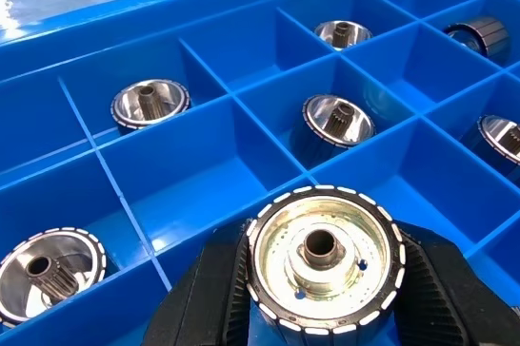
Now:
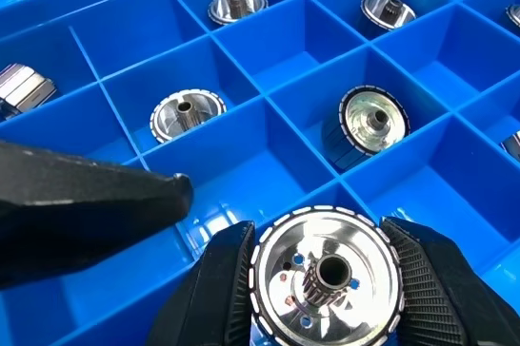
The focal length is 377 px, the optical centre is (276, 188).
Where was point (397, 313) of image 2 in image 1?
on the gripper
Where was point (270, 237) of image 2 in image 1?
moved
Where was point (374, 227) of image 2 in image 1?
moved
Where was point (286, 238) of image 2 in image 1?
moved
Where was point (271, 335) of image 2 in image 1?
on the gripper
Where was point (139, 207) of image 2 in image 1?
on the gripper
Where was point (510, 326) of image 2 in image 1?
on the gripper
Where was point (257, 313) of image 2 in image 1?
on the gripper
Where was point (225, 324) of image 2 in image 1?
on the gripper
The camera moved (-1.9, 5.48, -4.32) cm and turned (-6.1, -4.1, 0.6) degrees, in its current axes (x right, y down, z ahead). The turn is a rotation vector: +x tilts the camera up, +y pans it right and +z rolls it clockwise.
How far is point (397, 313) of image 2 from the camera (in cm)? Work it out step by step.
Match in image 1: it moves with the camera, so can't triangulate
Depth by eye ≈ 8.1 cm
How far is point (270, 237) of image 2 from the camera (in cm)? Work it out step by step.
Match in image 1: it moved, so can't triangulate
Depth by eye ≈ 8.9 cm
